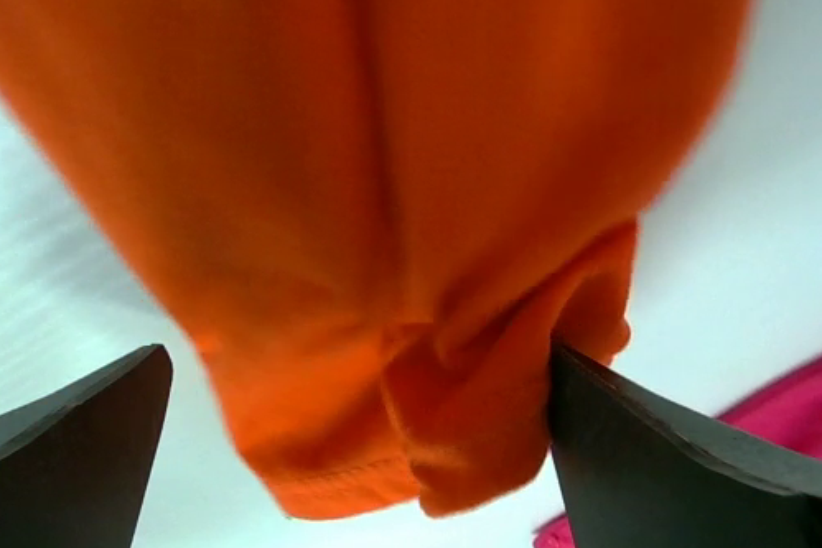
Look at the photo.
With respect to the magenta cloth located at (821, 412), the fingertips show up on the left side of the frame.
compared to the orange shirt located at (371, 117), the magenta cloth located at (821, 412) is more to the right in this shot.
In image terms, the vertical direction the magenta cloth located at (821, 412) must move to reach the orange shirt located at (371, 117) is up.
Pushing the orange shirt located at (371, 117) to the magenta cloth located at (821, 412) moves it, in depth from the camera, farther
